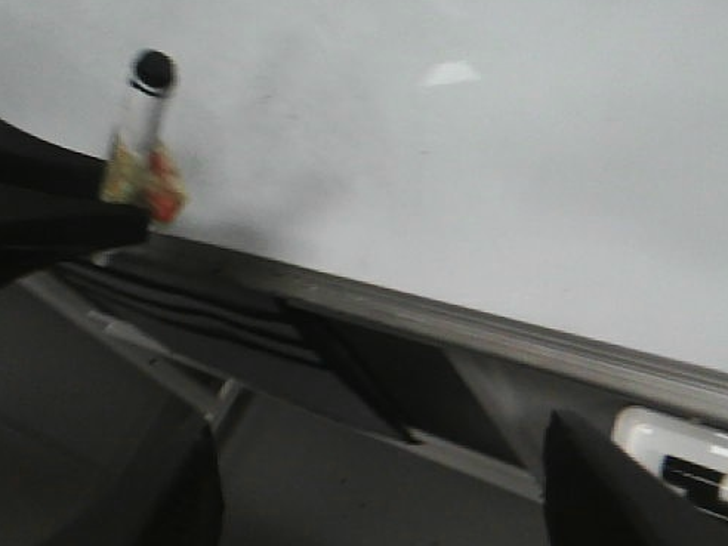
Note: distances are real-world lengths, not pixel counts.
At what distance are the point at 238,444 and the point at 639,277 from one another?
128.9 centimetres

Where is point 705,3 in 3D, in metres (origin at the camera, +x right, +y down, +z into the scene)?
(0.108, -0.085, 0.229)

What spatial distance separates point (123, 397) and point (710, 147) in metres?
1.261

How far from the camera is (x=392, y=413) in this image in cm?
71.3

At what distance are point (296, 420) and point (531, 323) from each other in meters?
1.173

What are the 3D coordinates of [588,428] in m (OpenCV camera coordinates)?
(0.032, 0.022, 0.103)

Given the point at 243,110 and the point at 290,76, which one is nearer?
the point at 290,76

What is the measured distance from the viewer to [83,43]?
443 millimetres

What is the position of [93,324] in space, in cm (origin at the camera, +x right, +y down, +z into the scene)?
(-42.9, 8.2, 116.8)

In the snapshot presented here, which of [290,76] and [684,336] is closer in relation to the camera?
[684,336]

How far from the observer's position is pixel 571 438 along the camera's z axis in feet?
0.326

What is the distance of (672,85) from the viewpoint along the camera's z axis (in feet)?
0.794

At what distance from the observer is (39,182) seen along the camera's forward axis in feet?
0.972

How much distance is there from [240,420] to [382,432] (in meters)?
0.770

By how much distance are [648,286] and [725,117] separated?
66 mm

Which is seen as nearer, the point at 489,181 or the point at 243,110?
the point at 489,181

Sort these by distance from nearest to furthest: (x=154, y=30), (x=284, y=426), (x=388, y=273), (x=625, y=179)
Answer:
(x=625, y=179) → (x=388, y=273) → (x=154, y=30) → (x=284, y=426)

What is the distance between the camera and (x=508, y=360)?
0.313 meters

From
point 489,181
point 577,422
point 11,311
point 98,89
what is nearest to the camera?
point 577,422

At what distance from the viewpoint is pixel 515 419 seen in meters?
0.535

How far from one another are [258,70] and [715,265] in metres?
0.227

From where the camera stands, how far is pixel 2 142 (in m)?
0.291

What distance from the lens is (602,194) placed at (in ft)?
0.880
